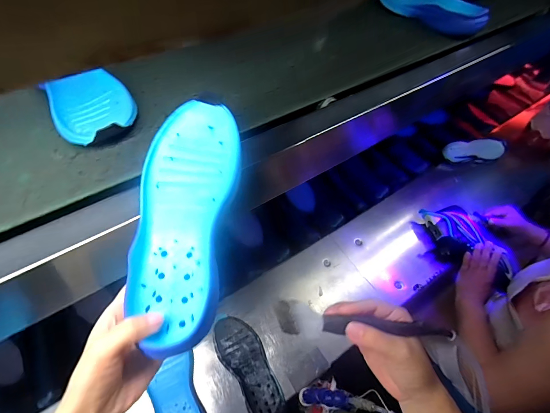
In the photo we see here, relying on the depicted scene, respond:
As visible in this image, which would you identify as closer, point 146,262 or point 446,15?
point 146,262

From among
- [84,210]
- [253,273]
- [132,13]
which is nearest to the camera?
[84,210]

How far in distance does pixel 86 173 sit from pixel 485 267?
80.7cm

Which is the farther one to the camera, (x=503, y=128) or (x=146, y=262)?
(x=503, y=128)

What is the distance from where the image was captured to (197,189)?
32.5 centimetres

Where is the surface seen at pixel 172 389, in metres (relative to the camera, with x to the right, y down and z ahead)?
(-0.184, 0.329, 0.557)

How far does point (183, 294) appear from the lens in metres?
0.28

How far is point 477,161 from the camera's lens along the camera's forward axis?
102.3 centimetres

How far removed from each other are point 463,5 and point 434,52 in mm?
136

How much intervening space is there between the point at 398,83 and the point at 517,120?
990mm

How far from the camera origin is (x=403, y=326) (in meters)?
0.30

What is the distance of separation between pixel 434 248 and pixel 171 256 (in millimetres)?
726

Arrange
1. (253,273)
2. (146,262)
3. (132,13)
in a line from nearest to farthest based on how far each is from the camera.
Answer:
(146,262) < (132,13) < (253,273)

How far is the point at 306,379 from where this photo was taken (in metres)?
0.61

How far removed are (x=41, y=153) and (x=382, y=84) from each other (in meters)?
0.48

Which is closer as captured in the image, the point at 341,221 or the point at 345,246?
the point at 345,246

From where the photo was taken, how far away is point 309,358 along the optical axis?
0.62 metres

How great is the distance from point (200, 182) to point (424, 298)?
0.69 m

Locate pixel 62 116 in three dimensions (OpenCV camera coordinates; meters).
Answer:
(-0.257, -0.109, 0.375)

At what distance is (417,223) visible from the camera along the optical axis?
0.85 metres

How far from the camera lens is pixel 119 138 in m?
0.39

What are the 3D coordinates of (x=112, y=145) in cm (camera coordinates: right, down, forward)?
(-19.8, -7.4, 38.0)

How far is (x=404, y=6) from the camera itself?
62.8cm
